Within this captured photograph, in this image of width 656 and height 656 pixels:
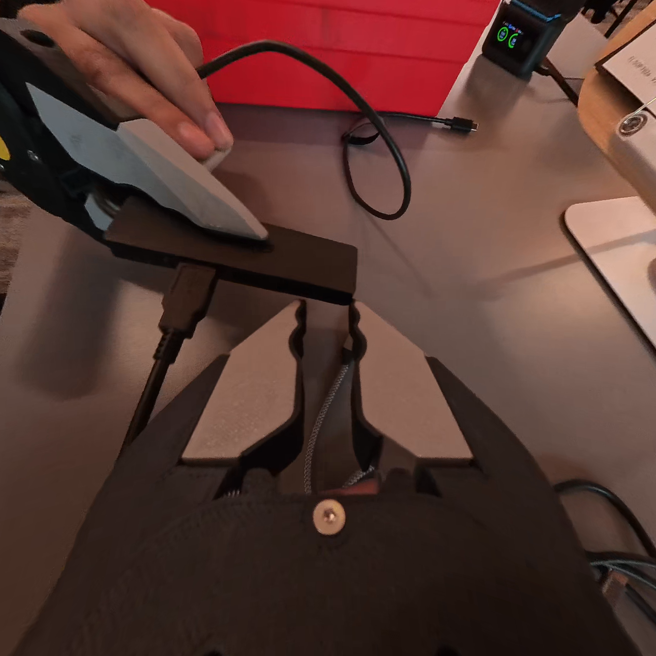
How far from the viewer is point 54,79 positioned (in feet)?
0.33

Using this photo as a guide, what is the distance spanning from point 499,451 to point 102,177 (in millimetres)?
181

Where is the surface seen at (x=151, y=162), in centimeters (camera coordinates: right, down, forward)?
(-7.0, -6.5, 10.9)

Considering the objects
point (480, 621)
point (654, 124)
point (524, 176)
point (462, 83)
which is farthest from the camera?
point (462, 83)

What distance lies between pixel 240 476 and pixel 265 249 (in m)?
0.09

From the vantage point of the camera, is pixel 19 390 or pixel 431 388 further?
pixel 19 390

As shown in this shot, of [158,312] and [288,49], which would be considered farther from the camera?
[158,312]

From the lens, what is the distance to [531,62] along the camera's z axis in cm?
35.4

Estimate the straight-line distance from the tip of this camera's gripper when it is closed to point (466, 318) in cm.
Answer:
12.2

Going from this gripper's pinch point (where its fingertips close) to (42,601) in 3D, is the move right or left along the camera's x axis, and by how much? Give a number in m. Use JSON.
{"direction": "left", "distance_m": 0.128}

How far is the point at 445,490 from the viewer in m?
0.06

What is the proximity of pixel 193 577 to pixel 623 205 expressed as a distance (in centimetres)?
43.5

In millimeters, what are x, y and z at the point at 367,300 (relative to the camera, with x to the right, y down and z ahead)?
(30, -20, 208)

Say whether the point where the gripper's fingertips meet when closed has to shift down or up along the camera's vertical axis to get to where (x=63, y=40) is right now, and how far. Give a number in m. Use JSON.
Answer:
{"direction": "up", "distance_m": 0.104}

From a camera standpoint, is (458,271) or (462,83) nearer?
(458,271)

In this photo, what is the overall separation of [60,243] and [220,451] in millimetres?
228

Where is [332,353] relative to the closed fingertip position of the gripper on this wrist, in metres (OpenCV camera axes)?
(0.004, 0.031, 0.035)

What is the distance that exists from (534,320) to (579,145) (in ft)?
0.88

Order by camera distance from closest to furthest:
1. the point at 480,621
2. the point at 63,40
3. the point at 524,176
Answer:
the point at 480,621 → the point at 63,40 → the point at 524,176

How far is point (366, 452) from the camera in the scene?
0.07 metres

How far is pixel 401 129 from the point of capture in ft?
0.97

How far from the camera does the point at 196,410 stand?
7.5 centimetres

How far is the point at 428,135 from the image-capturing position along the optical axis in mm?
297

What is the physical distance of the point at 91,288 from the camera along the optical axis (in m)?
0.18

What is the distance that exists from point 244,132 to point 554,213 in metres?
0.31

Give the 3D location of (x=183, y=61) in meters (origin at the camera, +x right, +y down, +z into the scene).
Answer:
(-0.064, -0.119, 0.123)

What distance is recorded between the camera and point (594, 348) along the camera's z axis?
214 mm
